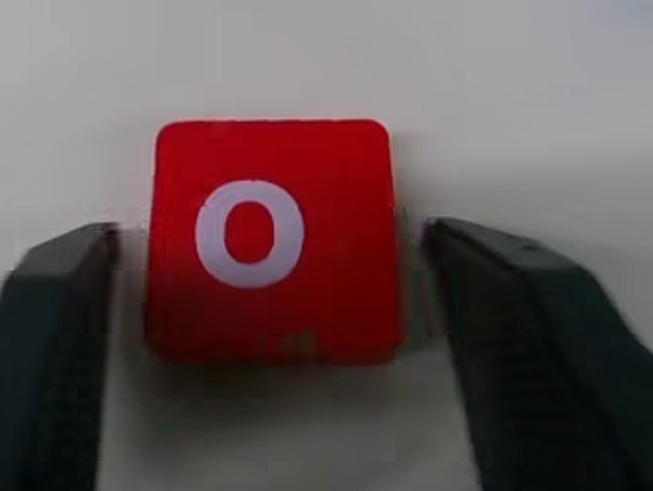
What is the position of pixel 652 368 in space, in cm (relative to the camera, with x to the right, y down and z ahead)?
(2.8, 1.1, 7.5)

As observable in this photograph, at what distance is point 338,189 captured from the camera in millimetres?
105

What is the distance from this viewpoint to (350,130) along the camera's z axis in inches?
4.25

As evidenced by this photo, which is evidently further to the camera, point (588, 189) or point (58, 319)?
point (588, 189)

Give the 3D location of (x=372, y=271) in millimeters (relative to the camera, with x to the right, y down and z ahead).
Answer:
(5, 3, 103)

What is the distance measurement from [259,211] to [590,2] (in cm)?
6.8

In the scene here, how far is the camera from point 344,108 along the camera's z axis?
4.78 inches

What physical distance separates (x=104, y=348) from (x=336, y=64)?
5.8 centimetres

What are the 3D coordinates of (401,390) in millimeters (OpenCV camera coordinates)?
(10, 19, 109)

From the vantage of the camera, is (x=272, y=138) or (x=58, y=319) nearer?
(x=58, y=319)

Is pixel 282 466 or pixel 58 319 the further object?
pixel 282 466

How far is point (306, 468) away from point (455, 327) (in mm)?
26

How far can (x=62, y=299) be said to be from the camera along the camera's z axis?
0.244 ft

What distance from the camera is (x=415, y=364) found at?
11.1 centimetres

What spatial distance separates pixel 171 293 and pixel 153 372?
14 mm

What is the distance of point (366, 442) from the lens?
10.6 cm

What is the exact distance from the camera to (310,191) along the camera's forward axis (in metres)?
0.10

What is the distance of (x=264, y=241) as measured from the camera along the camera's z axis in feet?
0.34

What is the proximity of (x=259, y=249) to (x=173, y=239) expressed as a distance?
0.037ft

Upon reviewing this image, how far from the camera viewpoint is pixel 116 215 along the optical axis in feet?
0.37
